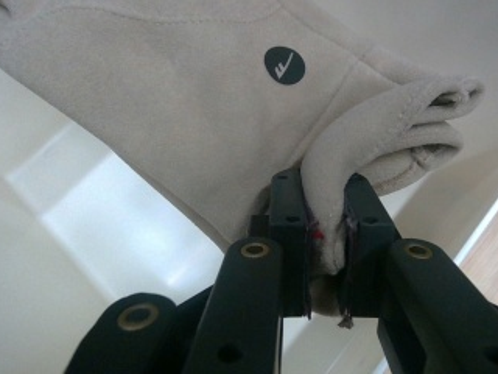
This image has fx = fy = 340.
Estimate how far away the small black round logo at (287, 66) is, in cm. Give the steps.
Actual span ≈ 1.7 cm
Endpoints: (265, 66), (304, 66)
Span in the image = 304 − 265 = 39 px
Distance = focal length × actual span ÷ span in the image = 340 × 1.7 ÷ 39 = 14.8 cm
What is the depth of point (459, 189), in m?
0.223
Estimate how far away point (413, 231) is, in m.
0.215
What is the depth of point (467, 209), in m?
0.217
